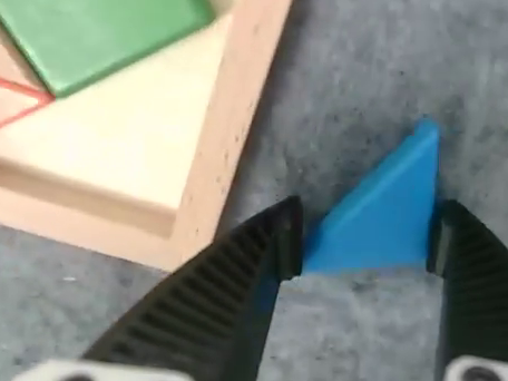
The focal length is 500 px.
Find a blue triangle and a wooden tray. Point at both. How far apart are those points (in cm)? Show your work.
Blue triangle: pixel (375, 228), depth ≈ 11.2 cm
Wooden tray: pixel (118, 169), depth ≈ 11.4 cm
Gap across the image ≈ 5.9 cm
Depth gap = 11.4 − 11.2 = 0.2 cm
Straight-line distance = √(gap across the image² + depth gap²) = √(5.9² + 0.2²) = 5.9 cm
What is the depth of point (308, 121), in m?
0.113
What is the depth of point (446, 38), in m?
0.106
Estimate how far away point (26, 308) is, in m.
0.130
